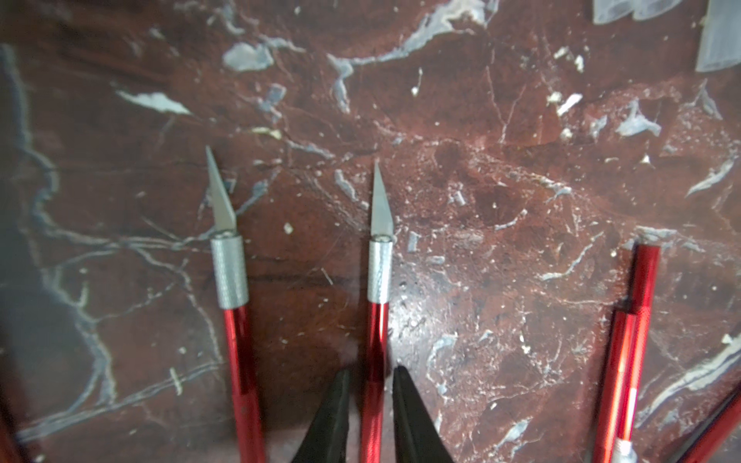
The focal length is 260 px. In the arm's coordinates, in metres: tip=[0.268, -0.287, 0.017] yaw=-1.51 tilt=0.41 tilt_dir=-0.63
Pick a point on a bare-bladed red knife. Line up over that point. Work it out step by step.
Bare-bladed red knife: at (379, 277)
Spot straight below the gripper: (368, 377)
Gap right in the picture ≈ 0.003 m
Gap up in the picture ≈ 0.036 m
Picture right, in the arm's axes = (cos(yaw), sin(yaw)) = (cos(-1.51), sin(-1.51)) = (0.061, -0.998)
Picture up, in the arm's axes = (-sin(yaw), cos(yaw)) = (0.998, 0.061)
Move = gap right · picture right + gap up · picture up = 0.003 · (0.061, -0.998) + 0.036 · (0.998, 0.061) = (0.036, -0.001) m
Goal = tip + move = (0.268, -0.287) + (0.036, -0.001) = (0.304, -0.288) m
Distance to move = √(0.036² + (-0.001)²) = 0.036 m
Lined up before moving (within 0.02 m)? 0.036 ≥ 0.02, so no
